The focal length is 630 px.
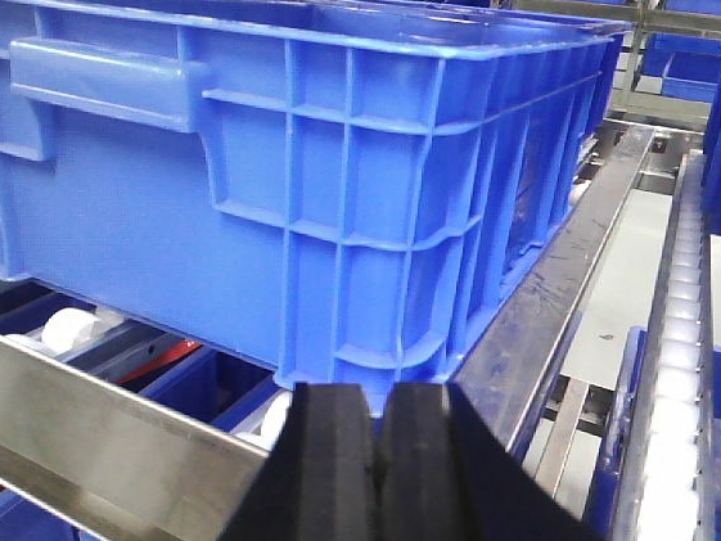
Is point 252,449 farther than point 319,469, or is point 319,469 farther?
point 252,449

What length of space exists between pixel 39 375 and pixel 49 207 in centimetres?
9.7

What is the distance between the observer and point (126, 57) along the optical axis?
0.857 ft

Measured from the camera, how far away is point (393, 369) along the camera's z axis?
28.2cm

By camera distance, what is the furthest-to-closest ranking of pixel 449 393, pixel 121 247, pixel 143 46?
1. pixel 121 247
2. pixel 143 46
3. pixel 449 393

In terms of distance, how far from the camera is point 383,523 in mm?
78

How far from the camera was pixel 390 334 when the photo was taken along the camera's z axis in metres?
0.280

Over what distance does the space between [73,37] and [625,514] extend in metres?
0.322

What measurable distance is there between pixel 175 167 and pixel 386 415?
0.719ft

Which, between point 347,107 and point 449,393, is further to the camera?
point 347,107

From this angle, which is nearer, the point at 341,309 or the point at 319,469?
the point at 319,469

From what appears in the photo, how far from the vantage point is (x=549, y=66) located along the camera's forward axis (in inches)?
14.00

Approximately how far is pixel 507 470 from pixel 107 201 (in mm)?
284

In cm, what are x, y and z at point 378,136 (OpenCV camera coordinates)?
(0.7, -5.1, 24.0)

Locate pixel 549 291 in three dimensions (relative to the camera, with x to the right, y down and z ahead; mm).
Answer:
(124, 13, 415)

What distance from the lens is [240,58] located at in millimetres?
246

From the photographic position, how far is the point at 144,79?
25.3cm

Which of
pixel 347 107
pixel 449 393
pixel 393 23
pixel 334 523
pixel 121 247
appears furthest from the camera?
pixel 393 23

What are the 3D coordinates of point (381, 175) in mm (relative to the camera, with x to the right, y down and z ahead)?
(8, -37, 247)

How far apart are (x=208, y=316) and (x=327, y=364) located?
6.9 cm

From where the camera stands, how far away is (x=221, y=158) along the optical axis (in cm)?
27.0

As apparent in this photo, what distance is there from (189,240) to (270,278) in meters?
0.046

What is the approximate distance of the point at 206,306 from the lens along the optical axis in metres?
0.318
